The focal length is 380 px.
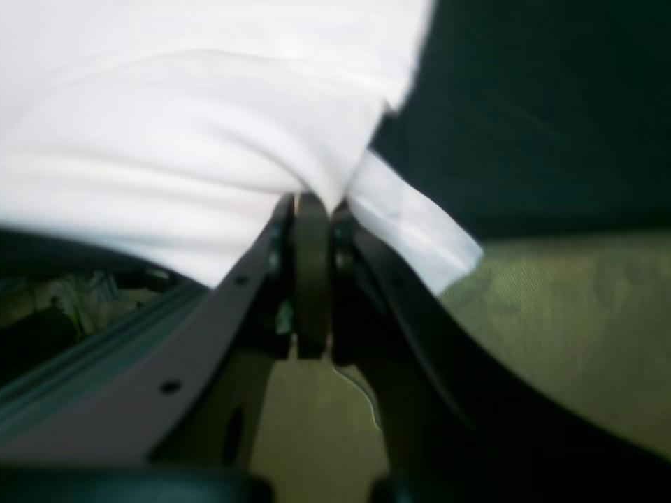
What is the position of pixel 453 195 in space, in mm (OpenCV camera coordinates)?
(57, -27, 190)

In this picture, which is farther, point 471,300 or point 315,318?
point 471,300

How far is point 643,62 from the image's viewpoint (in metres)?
0.158

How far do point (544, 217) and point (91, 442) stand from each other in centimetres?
19.4

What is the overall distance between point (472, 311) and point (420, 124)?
0.821 metres

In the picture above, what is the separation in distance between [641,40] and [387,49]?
0.100m

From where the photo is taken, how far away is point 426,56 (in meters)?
0.174

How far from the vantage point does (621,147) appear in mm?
169

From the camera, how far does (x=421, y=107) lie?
18.2cm

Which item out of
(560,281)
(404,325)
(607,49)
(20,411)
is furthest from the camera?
(560,281)

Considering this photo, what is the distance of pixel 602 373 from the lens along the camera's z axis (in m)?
0.898

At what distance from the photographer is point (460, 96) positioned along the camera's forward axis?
17.6 cm

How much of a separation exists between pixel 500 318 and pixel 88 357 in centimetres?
84.9

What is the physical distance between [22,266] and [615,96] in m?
0.395

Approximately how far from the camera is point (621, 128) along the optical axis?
0.545 feet

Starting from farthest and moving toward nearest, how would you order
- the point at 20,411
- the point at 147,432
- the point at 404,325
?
the point at 20,411
the point at 404,325
the point at 147,432

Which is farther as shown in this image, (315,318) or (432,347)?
(315,318)

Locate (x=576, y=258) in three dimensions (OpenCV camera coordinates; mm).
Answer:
(514, 16, 838)

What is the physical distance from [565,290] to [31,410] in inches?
37.00

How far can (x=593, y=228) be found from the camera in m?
0.183

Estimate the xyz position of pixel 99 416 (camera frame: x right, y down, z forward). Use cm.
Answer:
(-3.2, 2.2, 5.1)

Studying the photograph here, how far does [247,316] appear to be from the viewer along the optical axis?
0.240 ft

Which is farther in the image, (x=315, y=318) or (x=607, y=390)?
(x=607, y=390)
